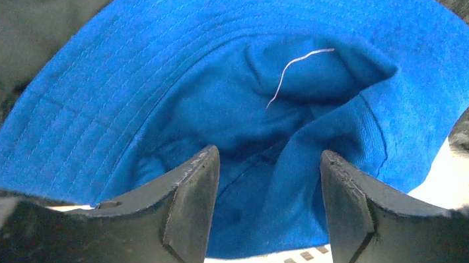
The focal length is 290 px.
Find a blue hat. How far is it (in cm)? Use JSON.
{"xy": [156, 87], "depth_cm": 15.3}
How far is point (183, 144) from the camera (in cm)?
17.9
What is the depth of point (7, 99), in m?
0.131
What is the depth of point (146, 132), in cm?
15.8
